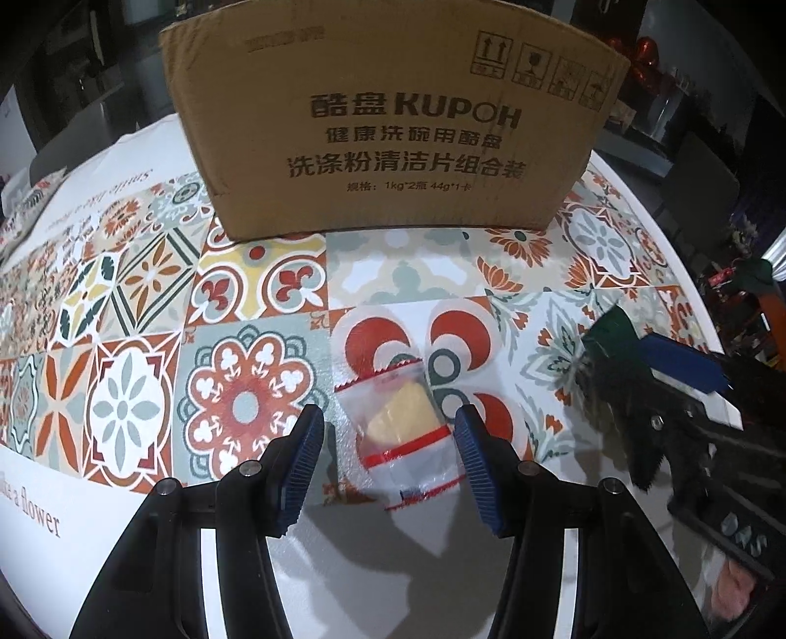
Operator: Relative to the small yellow snack at (x=407, y=416), how far left/right, up/down and forward/back is the cardboard box at (x=325, y=114), using the camera's directions? (Unit: centimeters) A rough figure will do.
Robot: Left by 4 centimetres, up by 14 centimetres and back by 2 centimetres
Operator: Is the small yellow snack more than 5 centimetres in width?
Robot: Nope
